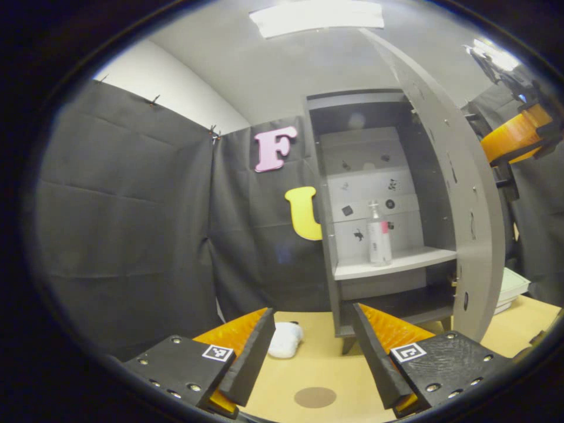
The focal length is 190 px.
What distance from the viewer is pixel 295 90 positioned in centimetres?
217.6

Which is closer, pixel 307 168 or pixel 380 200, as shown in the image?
pixel 380 200

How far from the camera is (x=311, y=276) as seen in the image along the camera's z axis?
0.91 m

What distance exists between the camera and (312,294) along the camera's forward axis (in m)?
0.90

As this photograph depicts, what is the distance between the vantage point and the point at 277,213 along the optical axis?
3.411 feet

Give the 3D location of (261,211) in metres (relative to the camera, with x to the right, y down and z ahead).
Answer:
(-0.117, -0.002, 1.074)

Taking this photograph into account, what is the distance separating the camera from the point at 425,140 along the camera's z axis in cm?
43.9

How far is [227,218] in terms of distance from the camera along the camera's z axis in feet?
3.69

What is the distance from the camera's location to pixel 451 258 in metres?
0.34

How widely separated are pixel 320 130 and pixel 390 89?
37.9cm

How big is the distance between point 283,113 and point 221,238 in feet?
8.60

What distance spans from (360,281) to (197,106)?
2.48 meters

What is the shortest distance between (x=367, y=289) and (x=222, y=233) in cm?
87.0

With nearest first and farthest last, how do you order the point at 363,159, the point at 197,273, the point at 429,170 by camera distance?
the point at 429,170 < the point at 363,159 < the point at 197,273

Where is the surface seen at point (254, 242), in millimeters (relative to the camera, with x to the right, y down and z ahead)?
(-161, 200, 1045)

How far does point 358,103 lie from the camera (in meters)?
0.51

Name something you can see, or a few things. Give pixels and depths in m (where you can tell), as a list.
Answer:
- door (467, 205)
- bottle (379, 234): 0.453 m
- cabinet shelf (393, 264): 0.440 m
- coaster (314, 398)

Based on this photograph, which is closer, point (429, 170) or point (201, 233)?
point (429, 170)
